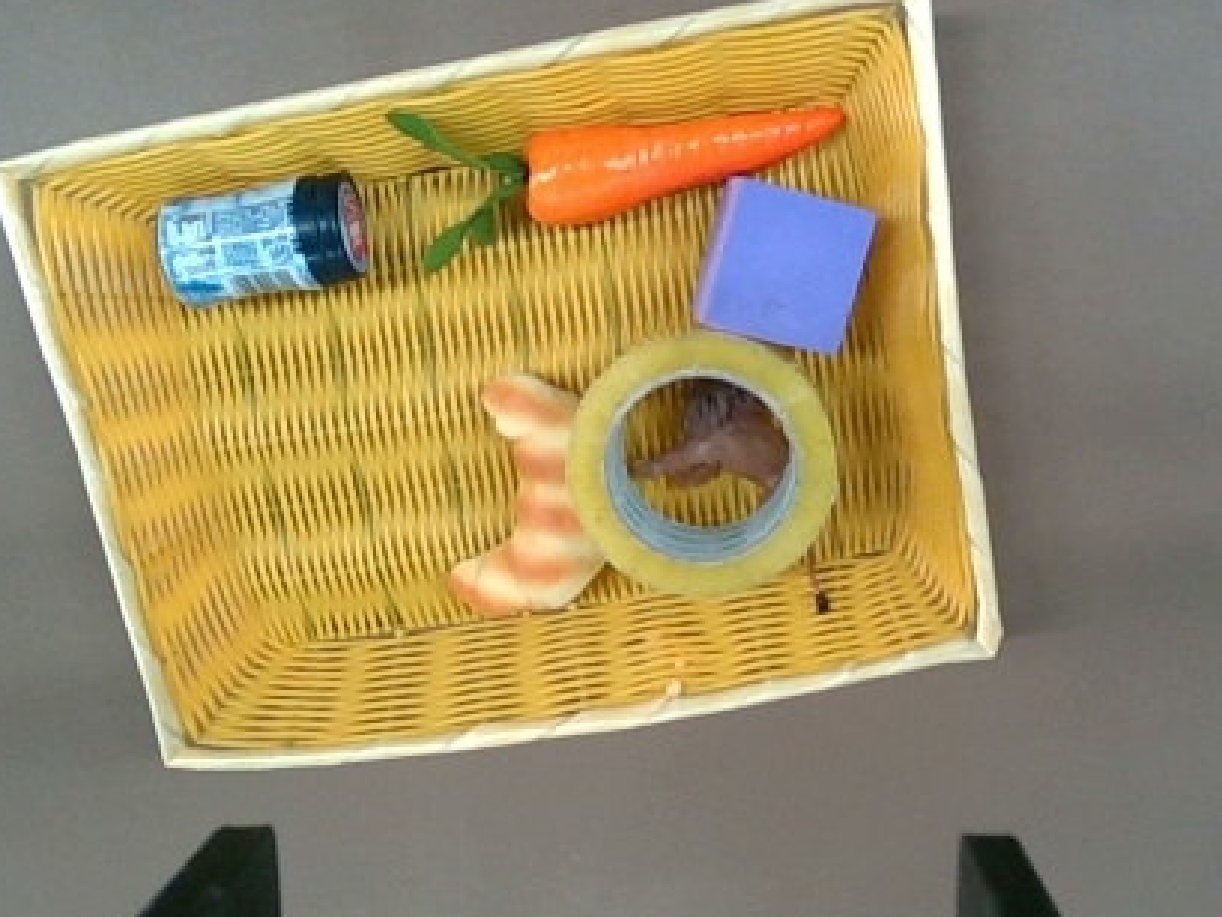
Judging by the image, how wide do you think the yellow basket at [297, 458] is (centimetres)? 37.5 cm
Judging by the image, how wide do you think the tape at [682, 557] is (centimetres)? 10.9 cm
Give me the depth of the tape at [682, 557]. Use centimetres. 49.2 cm
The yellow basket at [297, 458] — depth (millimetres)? 558 mm
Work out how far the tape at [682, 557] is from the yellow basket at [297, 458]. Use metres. 0.203 m
